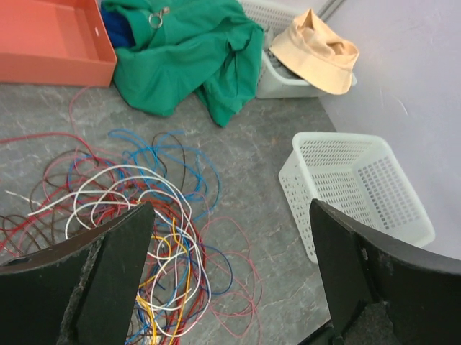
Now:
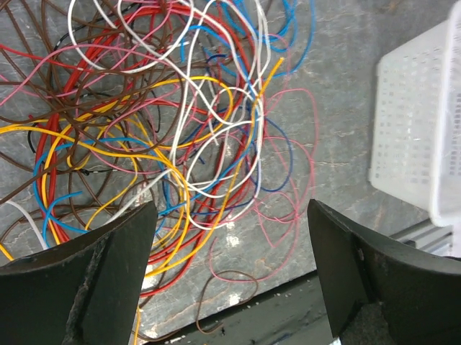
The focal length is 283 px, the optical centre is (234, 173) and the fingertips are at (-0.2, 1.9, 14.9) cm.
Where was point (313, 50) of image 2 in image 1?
[224, 189]
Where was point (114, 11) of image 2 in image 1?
[89, 220]
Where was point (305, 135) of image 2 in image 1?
[238, 245]
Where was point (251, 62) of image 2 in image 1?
[181, 214]
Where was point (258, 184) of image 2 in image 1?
[209, 291]
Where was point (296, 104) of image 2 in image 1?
[223, 227]
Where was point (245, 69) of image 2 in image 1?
[178, 220]
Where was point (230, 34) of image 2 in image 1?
[161, 204]
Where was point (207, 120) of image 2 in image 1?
[156, 261]
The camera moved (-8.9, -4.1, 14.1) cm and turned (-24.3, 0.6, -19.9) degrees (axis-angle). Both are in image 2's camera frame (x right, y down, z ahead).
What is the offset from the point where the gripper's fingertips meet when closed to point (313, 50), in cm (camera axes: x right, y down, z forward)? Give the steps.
In image 1: (224, 189)
Lens distortion: small
Corrected for the turn = (224, 189) rotated by (24.3, -0.6, 19.9) degrees = (237, 61)
Shift in x = 237 - 313 = -76 px
Pixels from centre = 237 - 234 = 3 px
Depth = (focal length · move right - pixels from centre · move ahead) / shift = (283 · (-8.9) - 3 · 14.1) / (-76) = (-2518.7 - 42.3) / (-76) = -2561 / (-76) = 33.7 cm
Right of the camera ≈ 9.5 cm
Down from the camera ≈ -14.8 cm
From the fingertips = (right, down, depth) - fingertips = (9.5, -14.8, 33.7) - (-0.2, 1.9, 14.9) = (9.7, -16.7, 18.8) cm
Between the fingers? no
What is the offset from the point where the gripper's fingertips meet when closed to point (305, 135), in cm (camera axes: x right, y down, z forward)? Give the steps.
In image 1: (238, 245)
Lens distortion: small
Corrected for the turn = (238, 245) rotated by (24.3, -0.6, 19.9) degrees = (231, 122)
Shift in x = 231 - 305 = -74 px
Pixels from centre = 231 - 234 = -3 px
Depth = (focal length · move right - pixels from centre · move ahead) / shift = (283 · (-8.9) - (-3) · 14.1) / (-74) = (-2518.7 - (-42.3)) / (-74) = -2476.4 / (-74) = 33.5 cm
Right of the camera = (x - centre x) · depth / focal length = (305 - 234) · 33.5 / 283 = 8.4 cm
Down from the camera = (y - centre y) · depth / focal length = (135 - 173) · 33.5 / 283 = -4.5 cm
From the fingertips = (right, down, depth) - fingertips = (8.4, -4.5, 33.5) - (-0.2, 1.9, 14.9) = (8.6, -6.4, 18.6) cm
Between the fingers? no
